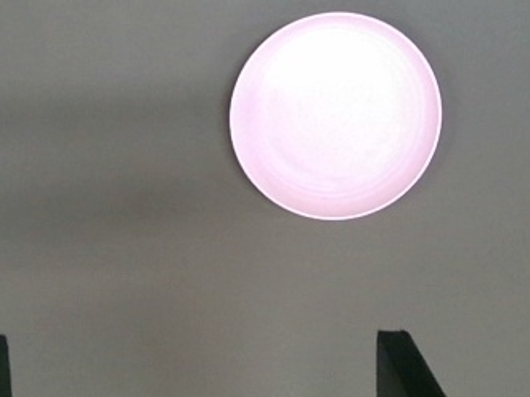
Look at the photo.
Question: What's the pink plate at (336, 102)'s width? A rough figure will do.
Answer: 8 inches

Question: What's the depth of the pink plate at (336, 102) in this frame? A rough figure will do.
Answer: 24 inches

